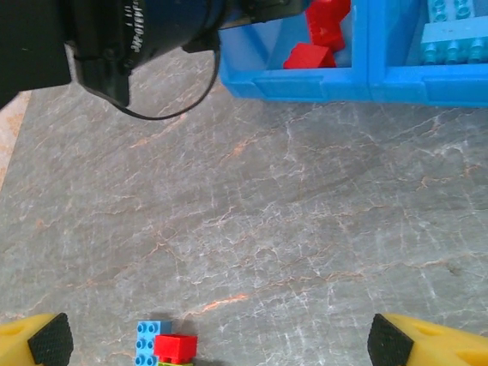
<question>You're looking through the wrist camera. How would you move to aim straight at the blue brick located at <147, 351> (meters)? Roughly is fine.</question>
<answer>0.07 left; 0.22 down</answer>
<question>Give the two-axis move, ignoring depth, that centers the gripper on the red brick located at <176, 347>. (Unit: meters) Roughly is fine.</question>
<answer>0.04 left; 0.19 down</answer>
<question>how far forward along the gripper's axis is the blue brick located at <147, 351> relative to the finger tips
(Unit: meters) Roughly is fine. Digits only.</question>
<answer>0.18</answer>
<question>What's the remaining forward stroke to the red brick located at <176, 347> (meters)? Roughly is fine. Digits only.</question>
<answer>0.16</answer>
